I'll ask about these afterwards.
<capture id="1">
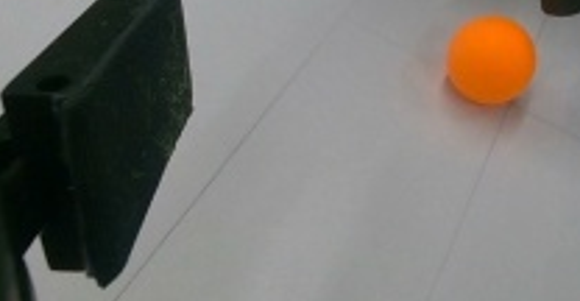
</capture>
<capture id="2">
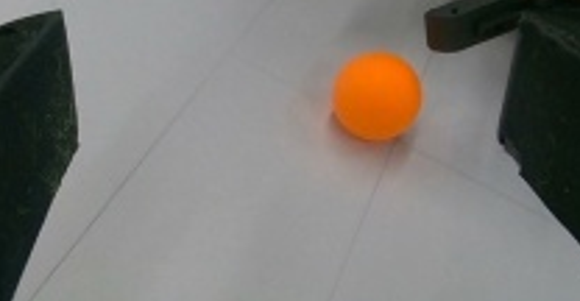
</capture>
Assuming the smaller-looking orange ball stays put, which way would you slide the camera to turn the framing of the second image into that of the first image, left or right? left
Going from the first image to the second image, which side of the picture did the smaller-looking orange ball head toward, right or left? left
